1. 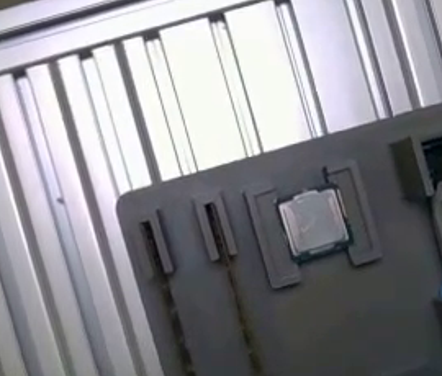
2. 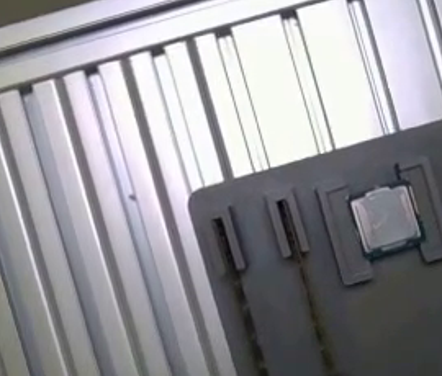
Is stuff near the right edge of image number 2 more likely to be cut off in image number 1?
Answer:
no
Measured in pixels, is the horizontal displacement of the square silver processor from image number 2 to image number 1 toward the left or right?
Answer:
left
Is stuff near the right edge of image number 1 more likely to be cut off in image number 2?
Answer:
yes
